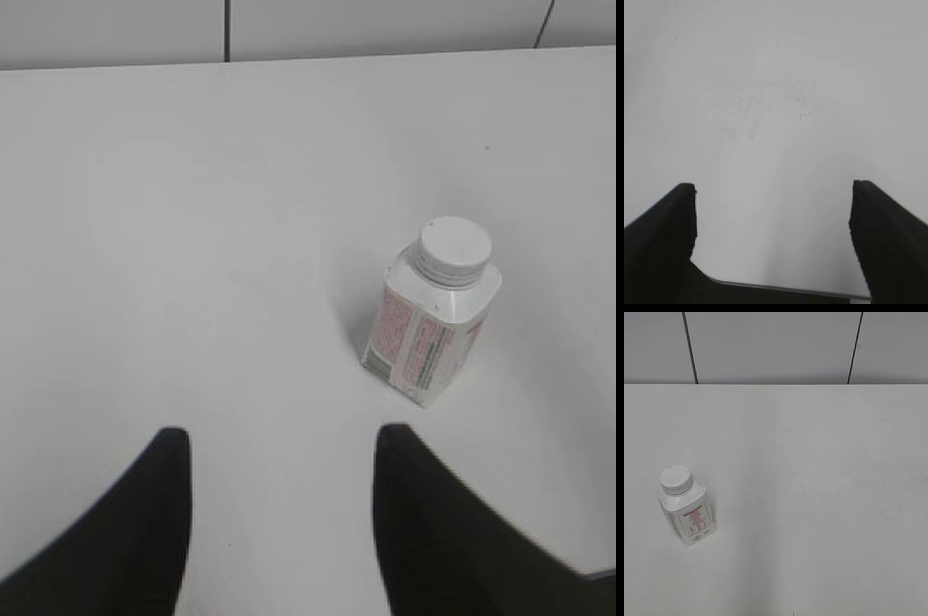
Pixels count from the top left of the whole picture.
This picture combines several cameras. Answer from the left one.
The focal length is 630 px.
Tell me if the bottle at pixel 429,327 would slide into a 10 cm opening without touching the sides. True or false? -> true
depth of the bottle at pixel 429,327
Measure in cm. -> 34.1 cm
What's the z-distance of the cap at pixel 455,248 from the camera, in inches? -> 12.7 in
